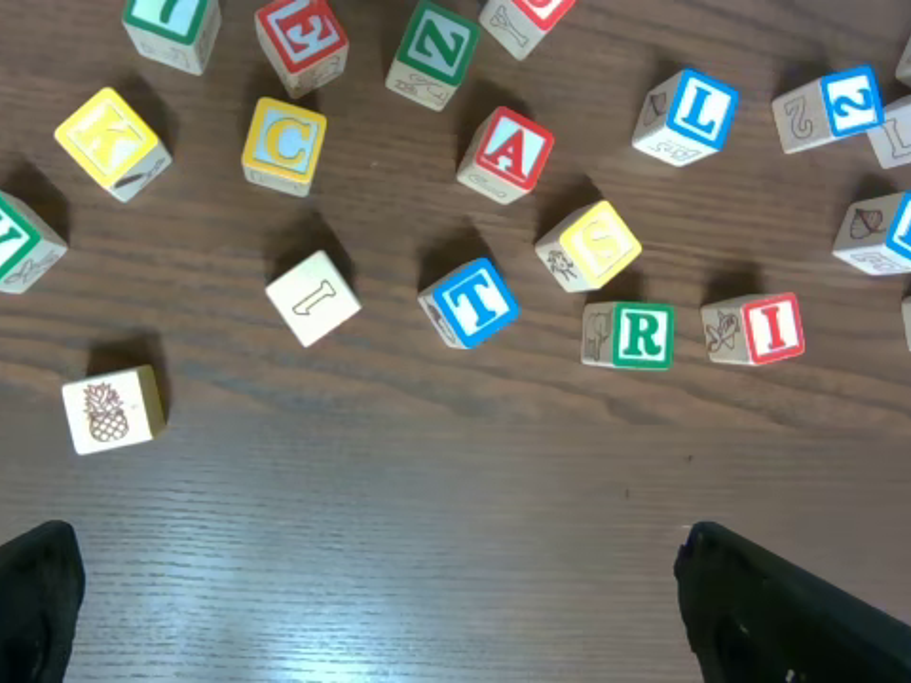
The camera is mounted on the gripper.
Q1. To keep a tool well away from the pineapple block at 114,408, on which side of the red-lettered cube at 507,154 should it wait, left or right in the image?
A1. right

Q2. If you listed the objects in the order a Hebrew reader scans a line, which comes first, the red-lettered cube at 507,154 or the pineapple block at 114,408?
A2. the red-lettered cube

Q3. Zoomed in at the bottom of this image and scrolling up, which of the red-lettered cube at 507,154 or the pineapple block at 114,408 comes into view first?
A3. the pineapple block

